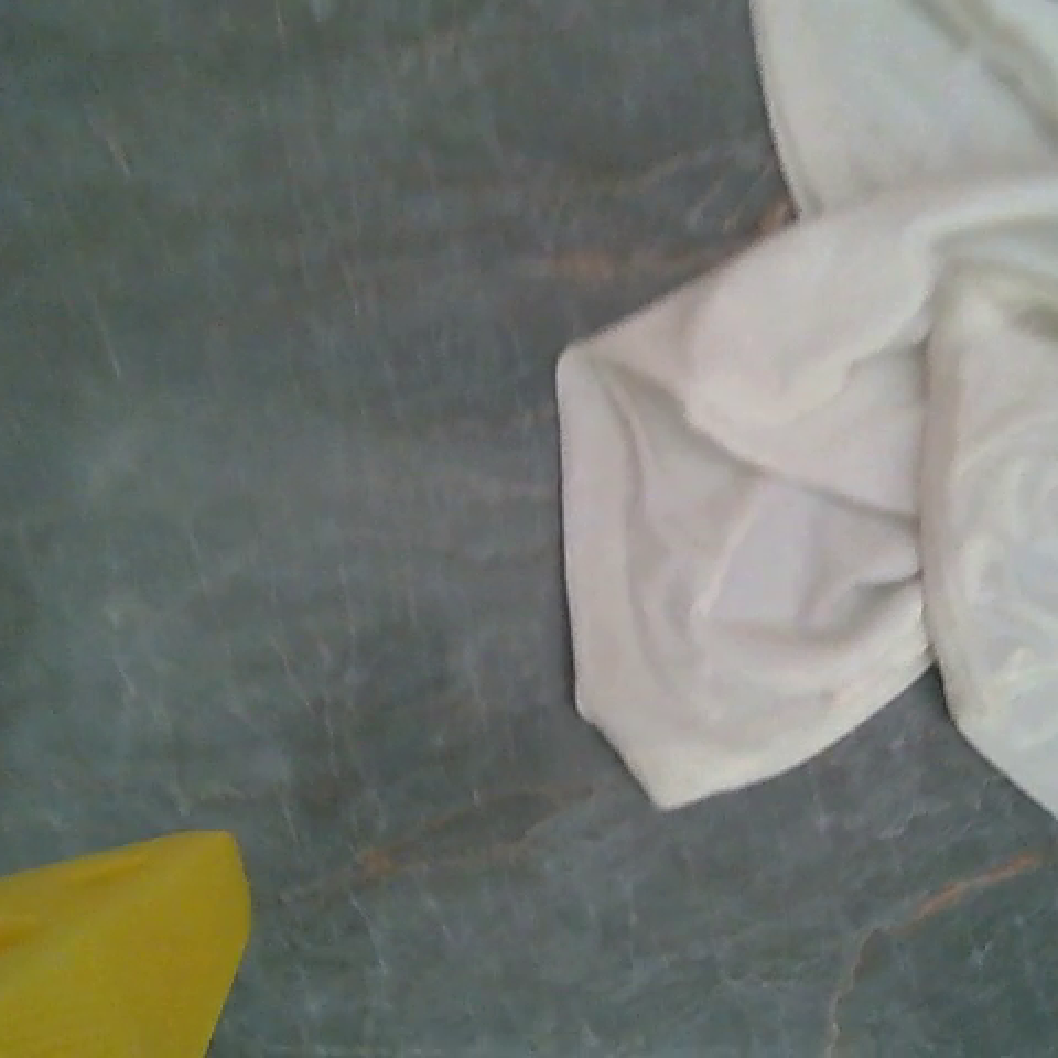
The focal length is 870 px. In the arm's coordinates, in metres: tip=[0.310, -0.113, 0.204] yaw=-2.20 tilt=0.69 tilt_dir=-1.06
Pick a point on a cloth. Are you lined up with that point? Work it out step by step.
Cloth: pixel (973, 428)
Where the gripper would land if it went straight down: (470, 736)
Error right in the picture ~ 0.171 m
Error up in the picture ~ 0.103 m
Picture right, in the arm's axes = (cos(yaw), sin(yaw)) = (cos(-2.20), sin(-2.20)) = (-0.589, -0.808)
Picture up, in the arm's axes = (-sin(yaw), cos(yaw)) = (0.808, -0.589)
Move = error right * picture right + error up * picture up = 0.171 * (-0.589, -0.808) + 0.103 * (0.808, -0.589) = (-0.017, -0.199) m
New position = tip + move = (0.310, -0.113) + (-0.017, -0.199) = (0.293, -0.312) m
Distance to move = sqrt((-0.017)**2 + (-0.199)**2) = 0.200 m
Lined up (within 0.02 m)? 0.200 >= 0.02, so no
